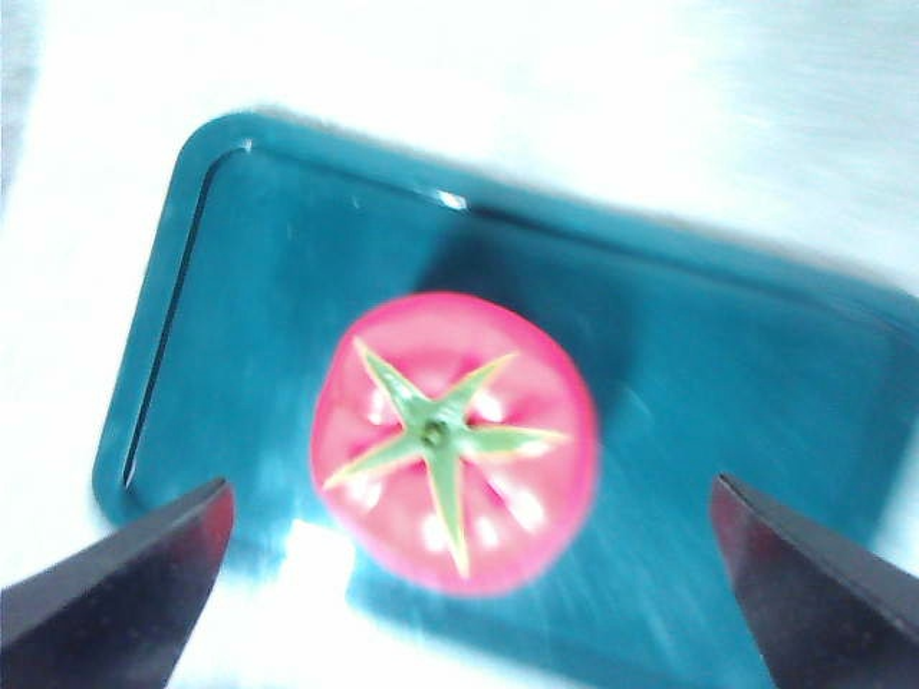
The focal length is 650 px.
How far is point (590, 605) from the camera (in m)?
0.217
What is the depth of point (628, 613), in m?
0.216
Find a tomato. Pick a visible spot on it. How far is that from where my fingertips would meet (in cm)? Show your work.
Where the fingertips would meet: pixel (476, 497), depth: about 12.3 cm
Tomato: pixel (454, 444), depth: about 15.6 cm
Ahead = object depth - fingertip depth = 15.6 - 12.3 = 3.3 cm
Right of the fingertips: about -0.5 cm
Down from the fingertips: about -0.5 cm
Distance = sqrt(ahead^2 + right^2 + down^2) = sqrt(3.3^2 + (-0.5)^2 + (-0.5)^2) = 3.4 cm
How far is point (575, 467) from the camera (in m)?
0.161
